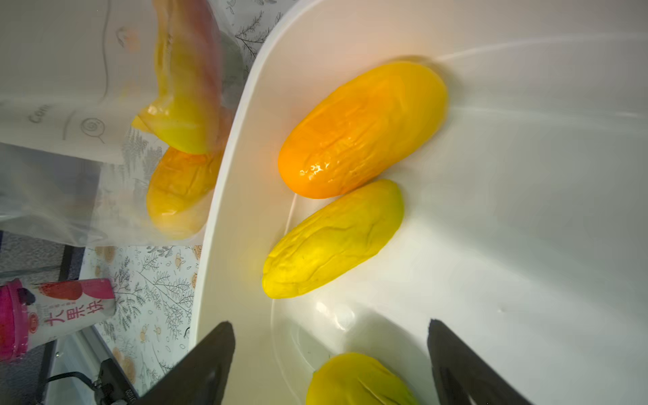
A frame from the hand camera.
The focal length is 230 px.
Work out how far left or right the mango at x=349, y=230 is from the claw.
Should be 1.4 centimetres to the right.
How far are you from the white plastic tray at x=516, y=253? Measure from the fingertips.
Approximately 12.7 centimetres.
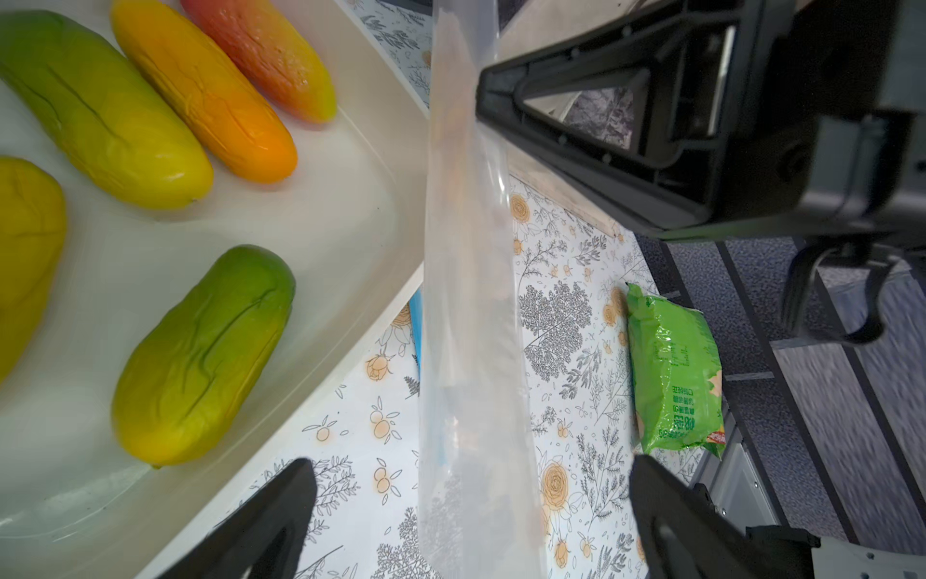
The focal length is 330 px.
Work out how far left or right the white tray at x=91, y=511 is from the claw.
Should be 18.8 centimetres to the left.
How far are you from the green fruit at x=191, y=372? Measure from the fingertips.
Approximately 14.8 centimetres.
